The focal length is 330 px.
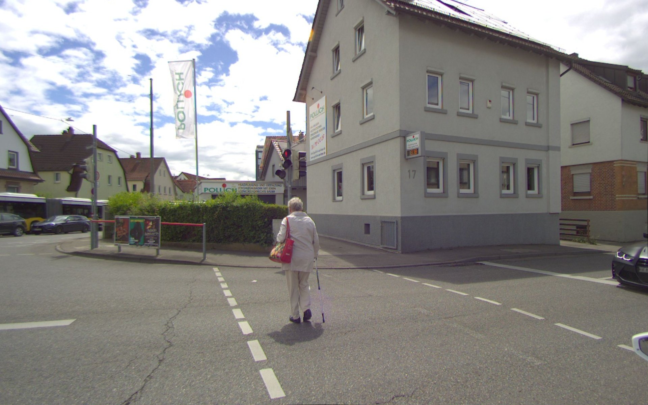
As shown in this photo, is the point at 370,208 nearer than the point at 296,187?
Yes

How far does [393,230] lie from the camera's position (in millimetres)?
11933

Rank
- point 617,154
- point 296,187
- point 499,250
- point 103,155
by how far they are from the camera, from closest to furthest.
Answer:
point 499,250 → point 617,154 → point 296,187 → point 103,155

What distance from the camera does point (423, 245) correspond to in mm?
12278

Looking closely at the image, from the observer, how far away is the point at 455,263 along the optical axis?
32.5 feet

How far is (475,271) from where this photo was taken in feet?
28.1

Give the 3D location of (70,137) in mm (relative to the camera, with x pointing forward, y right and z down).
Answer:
(42096, -32493, -8147)

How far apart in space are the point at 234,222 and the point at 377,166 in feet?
19.0

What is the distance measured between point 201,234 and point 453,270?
7037 millimetres

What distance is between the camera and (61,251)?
11315 millimetres

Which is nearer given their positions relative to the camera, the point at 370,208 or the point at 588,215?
the point at 370,208

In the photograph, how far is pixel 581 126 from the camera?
19.8m

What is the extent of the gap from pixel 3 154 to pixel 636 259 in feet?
139

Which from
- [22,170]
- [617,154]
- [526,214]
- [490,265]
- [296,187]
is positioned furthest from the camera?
[22,170]

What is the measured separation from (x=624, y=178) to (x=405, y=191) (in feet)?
50.5

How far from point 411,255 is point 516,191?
6978 mm

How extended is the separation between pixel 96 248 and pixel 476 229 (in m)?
14.1

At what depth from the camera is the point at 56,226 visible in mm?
24493

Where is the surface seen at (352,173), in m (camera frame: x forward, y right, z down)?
(14.82, 1.14, -1.33)

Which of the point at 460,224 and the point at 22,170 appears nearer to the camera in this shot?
the point at 460,224

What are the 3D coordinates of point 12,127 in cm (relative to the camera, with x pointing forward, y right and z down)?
(3048, -2882, -686)

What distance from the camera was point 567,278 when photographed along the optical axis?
25.0ft

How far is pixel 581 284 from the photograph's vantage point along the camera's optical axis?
6883 millimetres
